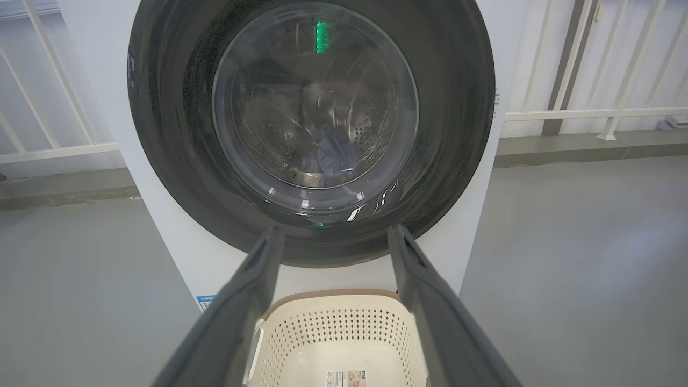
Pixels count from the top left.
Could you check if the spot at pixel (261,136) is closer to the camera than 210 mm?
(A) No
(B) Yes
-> (A) No
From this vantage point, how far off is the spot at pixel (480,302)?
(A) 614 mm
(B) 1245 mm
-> (A) 614 mm
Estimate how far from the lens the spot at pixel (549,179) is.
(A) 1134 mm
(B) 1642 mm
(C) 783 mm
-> (A) 1134 mm
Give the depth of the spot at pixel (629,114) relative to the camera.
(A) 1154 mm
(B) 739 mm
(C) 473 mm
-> (A) 1154 mm
